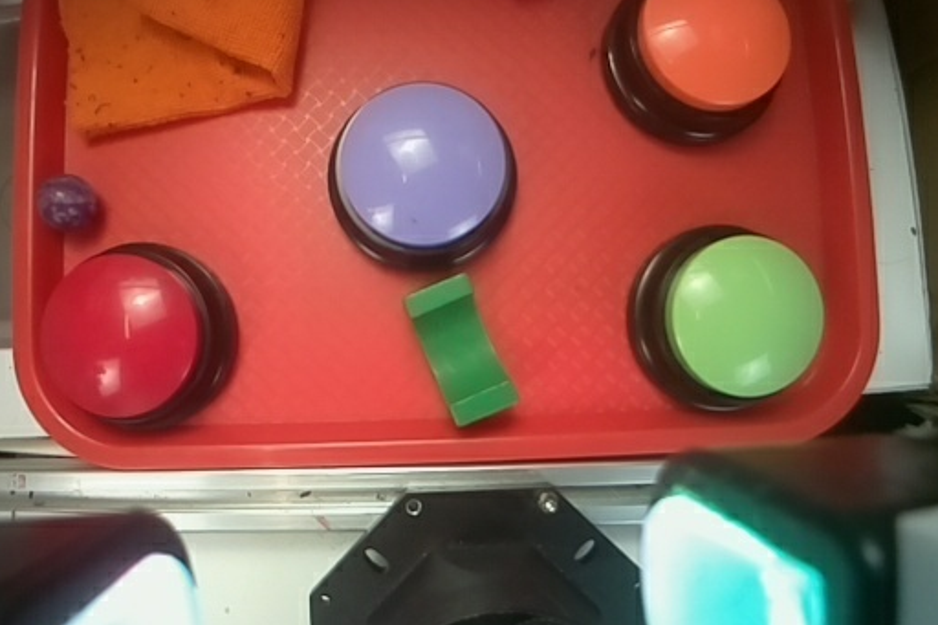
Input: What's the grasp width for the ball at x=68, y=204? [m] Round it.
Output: 0.03 metres or so.
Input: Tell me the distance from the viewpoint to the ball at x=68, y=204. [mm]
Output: The camera is 268 millimetres from the ball at x=68, y=204.
